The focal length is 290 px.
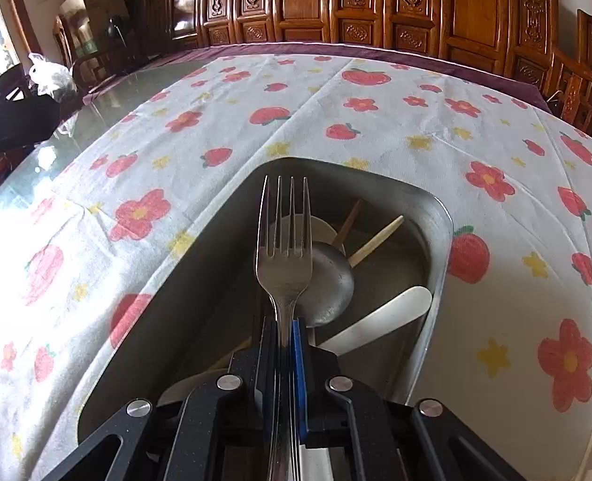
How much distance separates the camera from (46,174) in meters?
0.365

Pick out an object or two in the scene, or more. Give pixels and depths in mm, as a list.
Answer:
- steel spoon (330,282): 149 mm
- steel fork (284,239): 144 mm
- white spoon (384,317): 130 mm
- metal tray (438,239): 149 mm

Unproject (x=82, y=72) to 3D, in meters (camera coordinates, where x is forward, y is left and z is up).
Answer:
(1.059, 1.151, 0.950)

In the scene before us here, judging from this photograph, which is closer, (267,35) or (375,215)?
(375,215)

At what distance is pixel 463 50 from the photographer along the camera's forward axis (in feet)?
2.527

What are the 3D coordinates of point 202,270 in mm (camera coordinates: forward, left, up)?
(151, 51, -16)

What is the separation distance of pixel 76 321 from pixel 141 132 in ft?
0.995

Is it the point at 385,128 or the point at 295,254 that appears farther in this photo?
the point at 385,128

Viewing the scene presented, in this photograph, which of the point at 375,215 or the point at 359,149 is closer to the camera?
the point at 375,215

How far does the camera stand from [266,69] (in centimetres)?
46.6

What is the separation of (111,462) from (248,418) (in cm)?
3.9

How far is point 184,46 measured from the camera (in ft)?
4.182

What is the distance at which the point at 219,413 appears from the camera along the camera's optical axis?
62 mm

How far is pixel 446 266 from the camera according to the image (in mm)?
121

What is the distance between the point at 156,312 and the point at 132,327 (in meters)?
0.015

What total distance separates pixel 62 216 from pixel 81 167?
0.370 feet

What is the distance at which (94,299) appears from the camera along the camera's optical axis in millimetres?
191

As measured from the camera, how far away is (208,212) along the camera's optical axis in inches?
9.29
